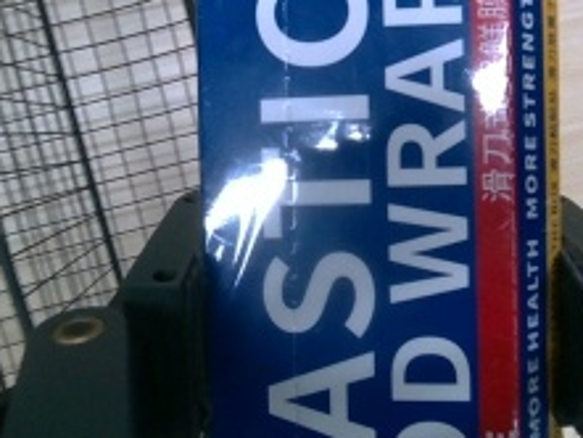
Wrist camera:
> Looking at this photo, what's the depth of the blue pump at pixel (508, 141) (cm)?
No blue pump in view.
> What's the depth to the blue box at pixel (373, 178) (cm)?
7.7
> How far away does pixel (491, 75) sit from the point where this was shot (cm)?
7.4
